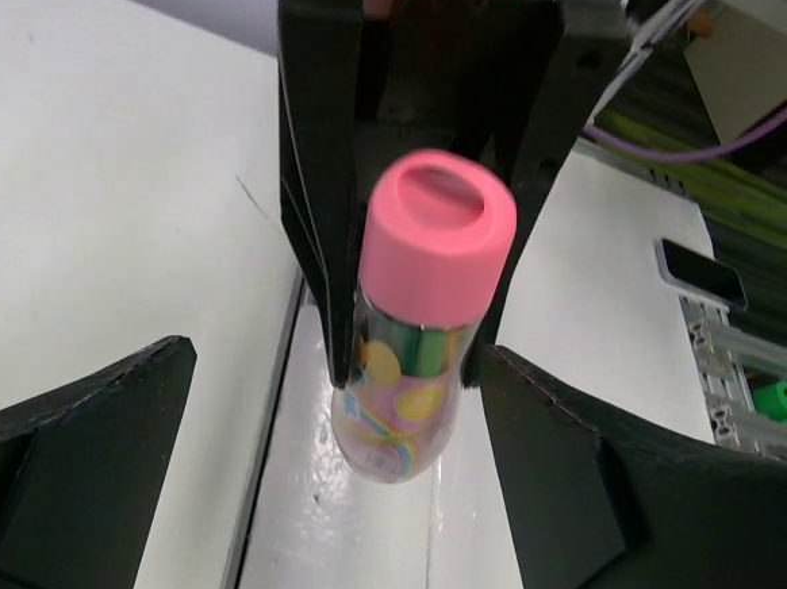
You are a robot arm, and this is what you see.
The pink-capped bottle at (440, 231): how far in front of the fingers, along the direction the hand points? Report lengths in cm. Leave out the unit.
2.1
The pink-capped bottle at (440, 231) is on the left or the right of the end effector?
right
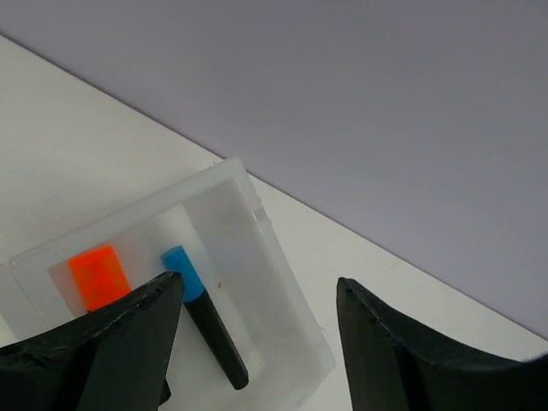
The orange-capped marker at (100, 279): how far in front of the fingers, along the direction the hand points? Report lengths in cm. Leave out the unit.
4.1
The blue-capped marker at (196, 300) is on the left or the right of the end effector?
left
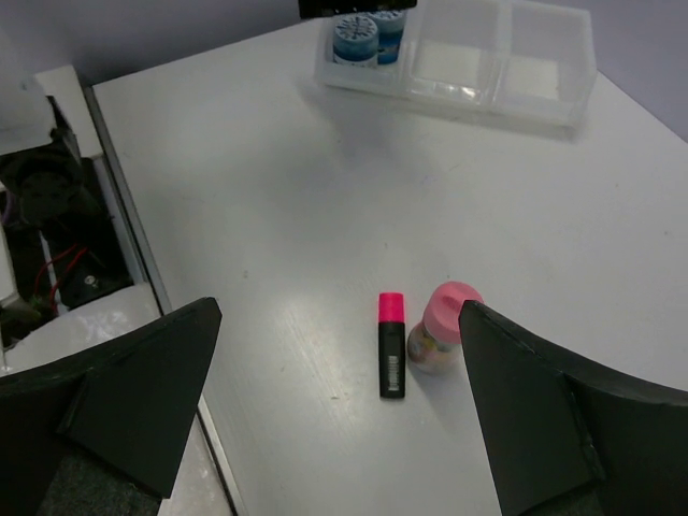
The pink-capped bottle at (435, 335): how far in front of the fingers, along the direction the hand points? Report lengths in cm. Leave out the unit.
8.3
The pink-capped bottle at (435, 335) is on the left or the right of the end effector?
right
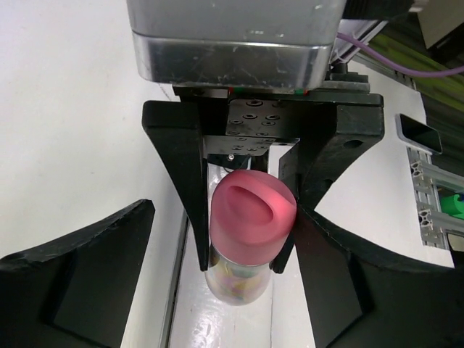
The pink-capped bottle at (254, 206) is on the left or the right of the end effector?
right
